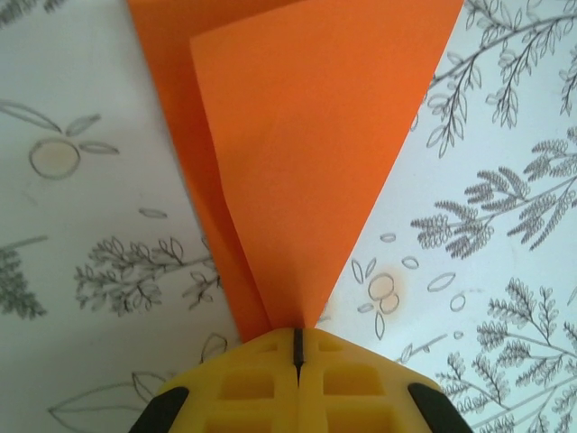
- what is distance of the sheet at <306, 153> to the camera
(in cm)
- 8.8 centimeters
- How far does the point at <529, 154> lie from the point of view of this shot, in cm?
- 11.8 centimeters
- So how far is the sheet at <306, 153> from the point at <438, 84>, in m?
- 0.046 meters
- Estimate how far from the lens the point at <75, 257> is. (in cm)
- 7.4 centimeters
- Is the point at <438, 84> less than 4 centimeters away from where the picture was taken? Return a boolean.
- False
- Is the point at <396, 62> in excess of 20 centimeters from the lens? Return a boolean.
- False
